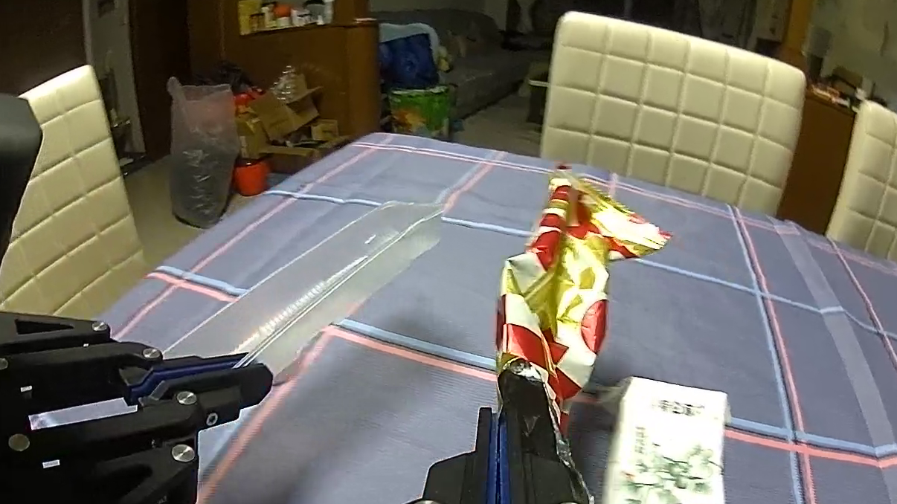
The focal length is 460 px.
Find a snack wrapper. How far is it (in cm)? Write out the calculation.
Pixel: (552, 317)
Edge pixels: (503, 268), (605, 325)
Apparent size = √((605 - 503)² + (325 - 268)²) = 117 px
Actual size ≈ 4.1 cm
Distance from the camera = focal length × actual size / apparent size = 460 × 4.1 / 117 = 16.1 cm
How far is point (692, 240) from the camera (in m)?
0.420
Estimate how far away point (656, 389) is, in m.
0.207
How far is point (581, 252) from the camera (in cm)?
17.7
